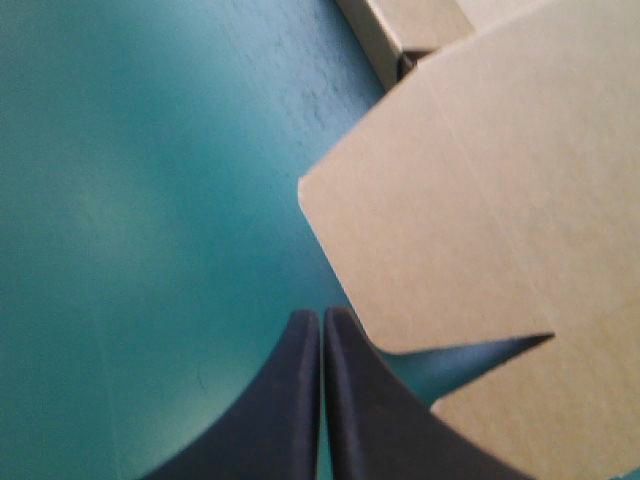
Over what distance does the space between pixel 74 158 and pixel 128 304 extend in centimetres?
13.9

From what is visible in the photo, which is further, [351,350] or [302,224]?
[302,224]

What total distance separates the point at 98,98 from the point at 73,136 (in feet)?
0.130

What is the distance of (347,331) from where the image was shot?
0.103m

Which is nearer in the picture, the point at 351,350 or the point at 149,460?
the point at 351,350

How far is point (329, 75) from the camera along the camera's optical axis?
1.318ft

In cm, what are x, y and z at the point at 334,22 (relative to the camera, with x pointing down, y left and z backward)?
(-16.0, -1.5, -41.2)

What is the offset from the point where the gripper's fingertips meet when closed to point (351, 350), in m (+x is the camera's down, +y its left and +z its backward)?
(-0.006, -0.005, 0.026)

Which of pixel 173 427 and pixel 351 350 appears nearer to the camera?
pixel 351 350

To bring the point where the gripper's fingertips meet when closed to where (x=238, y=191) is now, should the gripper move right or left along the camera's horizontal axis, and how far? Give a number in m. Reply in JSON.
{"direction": "left", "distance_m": 0.063}

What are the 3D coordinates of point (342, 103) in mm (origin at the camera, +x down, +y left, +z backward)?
(-89, -21, -394)

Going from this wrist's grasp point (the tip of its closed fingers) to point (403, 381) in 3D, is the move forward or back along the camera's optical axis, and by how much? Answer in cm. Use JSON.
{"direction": "forward", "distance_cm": 21.6}

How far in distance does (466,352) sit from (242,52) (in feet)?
0.971

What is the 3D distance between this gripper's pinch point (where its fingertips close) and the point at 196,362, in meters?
0.272

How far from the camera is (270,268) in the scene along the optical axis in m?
0.372

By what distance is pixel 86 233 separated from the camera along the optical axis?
0.408 metres

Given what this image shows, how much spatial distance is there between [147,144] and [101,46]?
11.1 cm

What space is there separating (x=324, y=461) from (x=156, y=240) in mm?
206

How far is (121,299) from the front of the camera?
1.274 feet

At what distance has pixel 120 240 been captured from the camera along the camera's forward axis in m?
0.401

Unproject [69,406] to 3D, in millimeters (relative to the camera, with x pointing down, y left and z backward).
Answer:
(144, 185, -376)

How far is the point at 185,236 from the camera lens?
39.1 cm

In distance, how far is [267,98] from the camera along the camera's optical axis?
40.7 centimetres

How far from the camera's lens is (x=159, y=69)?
433 mm

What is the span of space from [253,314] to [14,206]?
0.768 feet
